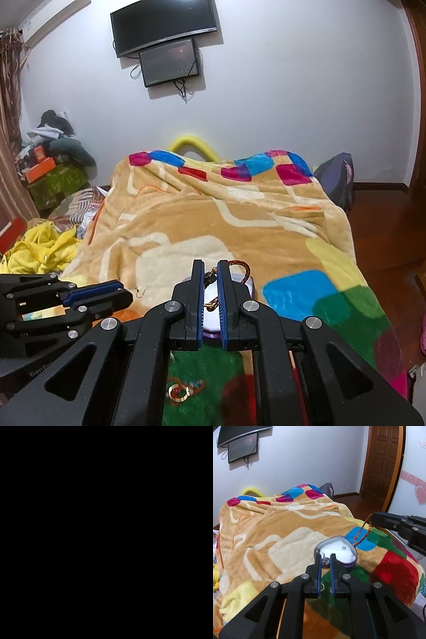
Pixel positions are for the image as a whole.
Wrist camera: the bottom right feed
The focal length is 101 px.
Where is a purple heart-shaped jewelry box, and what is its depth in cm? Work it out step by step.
Position in the image: (339, 548)
Edges: (314, 550), (356, 552)
Span in pixels = sqrt((356 - 314)**2 + (552 - 550)**2) = 42 px
True span ~ 10.1 cm
Depth = focal length * true span / span in pixels = 101 * 10.1 / 42 = 24.3 cm
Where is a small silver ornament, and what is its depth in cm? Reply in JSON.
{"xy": [325, 561], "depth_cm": 21.1}
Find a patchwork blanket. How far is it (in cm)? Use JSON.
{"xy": [286, 531], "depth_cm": 30.0}
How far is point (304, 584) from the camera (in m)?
0.072
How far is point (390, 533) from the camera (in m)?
1.132
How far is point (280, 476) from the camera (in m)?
1.096
